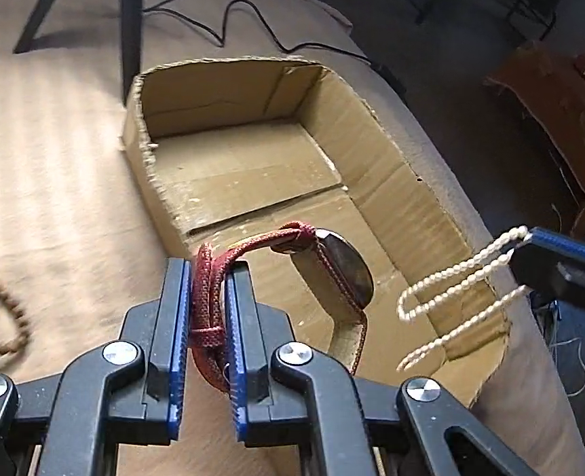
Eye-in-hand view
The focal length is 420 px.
Which sits closer to the camera, the open cardboard box seen at (421,206) or the wristwatch seen at (343,278), in this frame?
Answer: the wristwatch
depth from camera for the spot at pixel (338,149)
Answer: 331 millimetres
For this image, is the camera closer to the spot at pixel (209,45) or not, when compared with the spot at pixel (72,72)? Answer yes or no.
Answer: no
What is the distance between the camera and the spot at pixel (494,166)?
Answer: 1190 millimetres
From where this photo was taken, how far away is the spot at pixel (381,177)?
Answer: 309 millimetres
